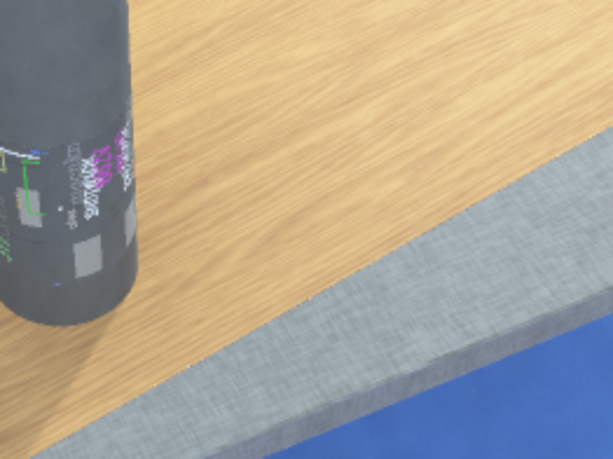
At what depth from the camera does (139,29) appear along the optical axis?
3.946 ft

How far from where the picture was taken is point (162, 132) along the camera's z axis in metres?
1.146

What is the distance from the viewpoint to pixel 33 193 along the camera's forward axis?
3.138ft

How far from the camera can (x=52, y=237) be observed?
3.232 feet

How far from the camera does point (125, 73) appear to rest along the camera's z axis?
0.932m

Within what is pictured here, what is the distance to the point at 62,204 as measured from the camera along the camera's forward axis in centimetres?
96.5

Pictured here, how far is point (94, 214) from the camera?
0.982 m
